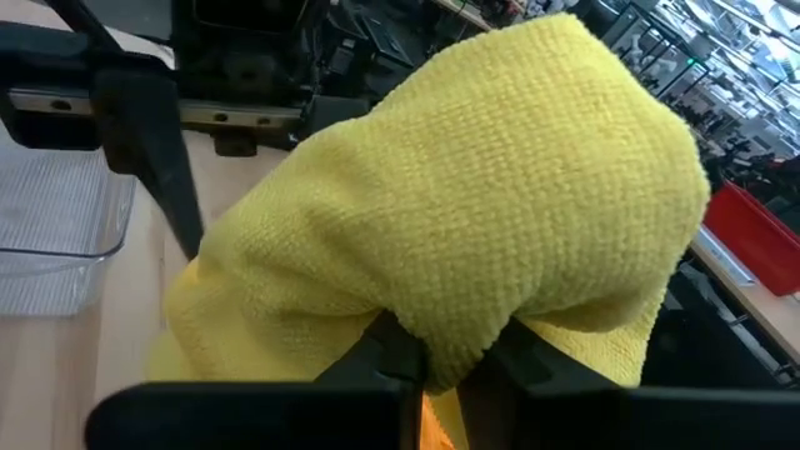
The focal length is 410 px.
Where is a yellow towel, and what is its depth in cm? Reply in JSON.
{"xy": [490, 204], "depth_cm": 8.0}
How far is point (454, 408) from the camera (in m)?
0.094
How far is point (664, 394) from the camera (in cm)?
3.5
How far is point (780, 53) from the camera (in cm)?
372.4
